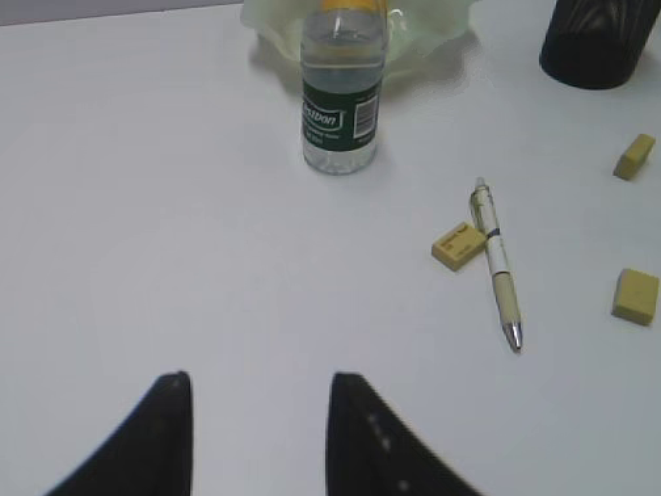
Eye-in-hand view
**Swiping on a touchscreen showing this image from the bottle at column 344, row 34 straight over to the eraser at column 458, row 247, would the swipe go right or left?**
Right

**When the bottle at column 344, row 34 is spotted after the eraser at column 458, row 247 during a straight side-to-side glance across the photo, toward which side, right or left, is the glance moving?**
Left

